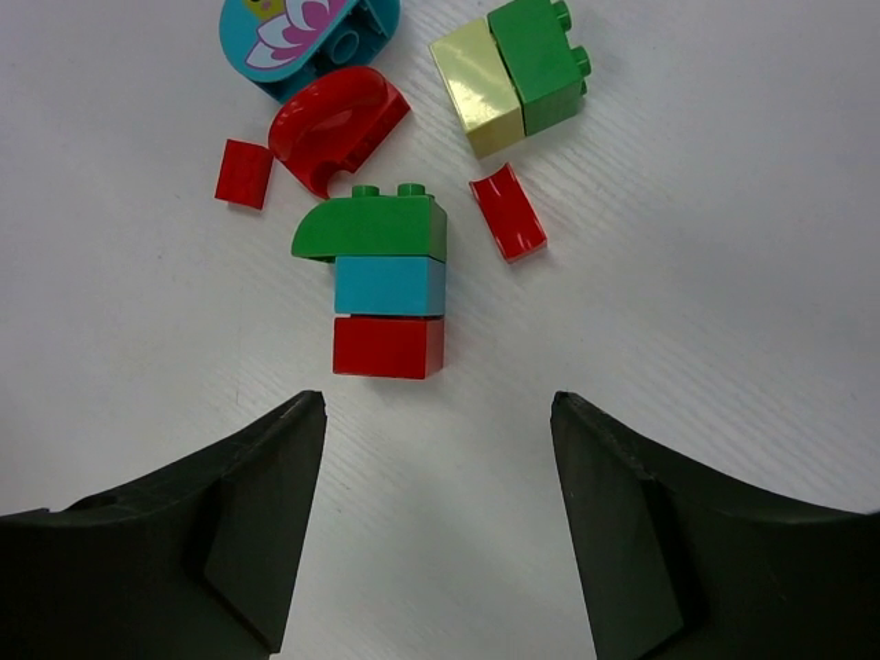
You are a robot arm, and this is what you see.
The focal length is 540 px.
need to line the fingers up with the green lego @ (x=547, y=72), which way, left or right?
right
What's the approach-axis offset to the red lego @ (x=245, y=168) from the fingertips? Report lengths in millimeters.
100
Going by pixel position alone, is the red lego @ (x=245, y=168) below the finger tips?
no
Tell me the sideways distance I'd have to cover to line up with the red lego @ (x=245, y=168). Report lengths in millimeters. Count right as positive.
-74
